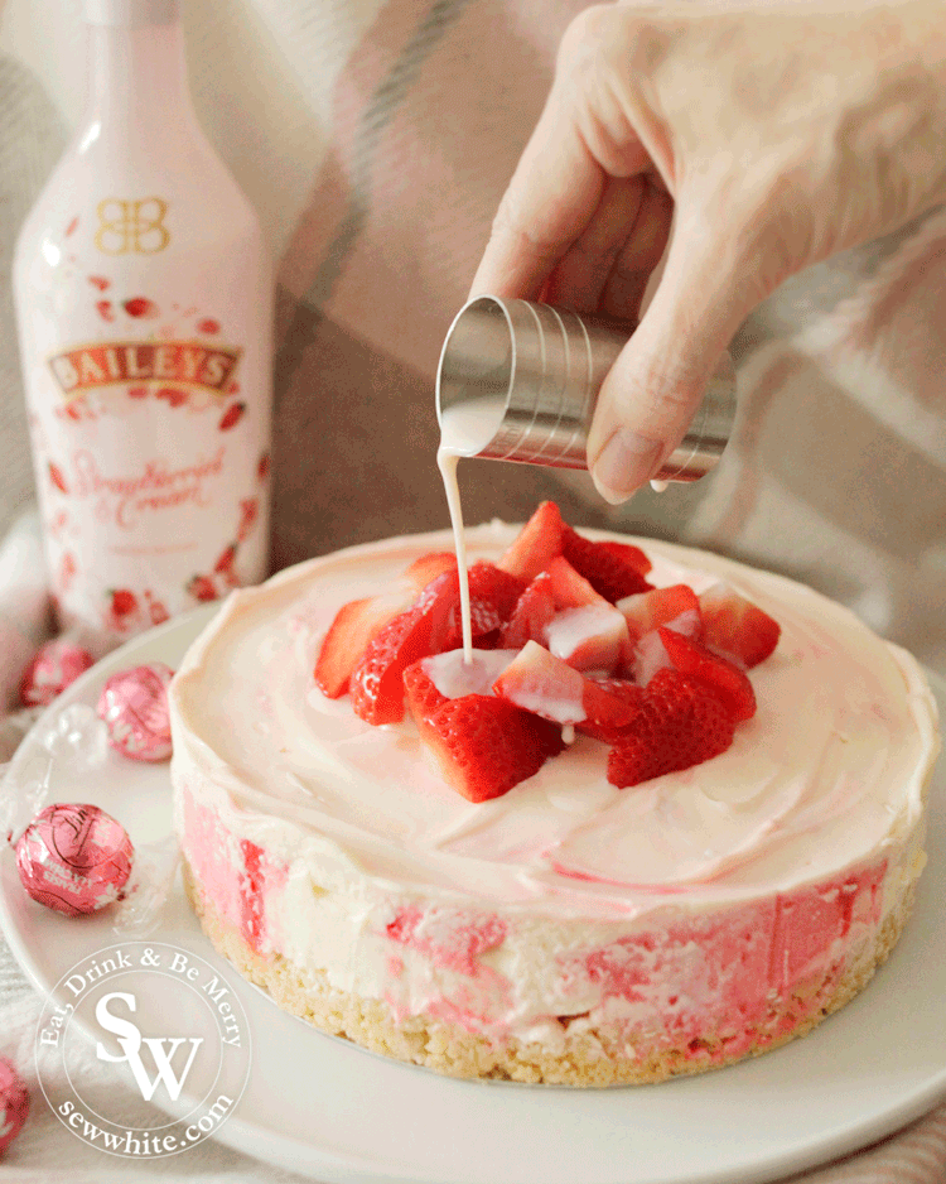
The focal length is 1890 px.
Q1. Would you mind estimating how wide the metal jigger is (cm)?
A1. That'd be about 3.8 centimeters.

Q2. What would you say the width of the lindt truffle ball at (75,858) is (cm)?
A2. Maybe 2.8 centimeters.

Q3. i wonder if the strawberry slice on cake at (478,737) is wider than 4.7 centimeters
(yes/no)
A3. no

Q4. Please tell me how long the metal jigger is. [cm]
A4. About 7.3 centimeters, I think.

Q5. Tell me how far into the scene the lindt truffle ball at (75,858) sits, measured from the camera. [cm]
A5. That's 47.3 centimeters.

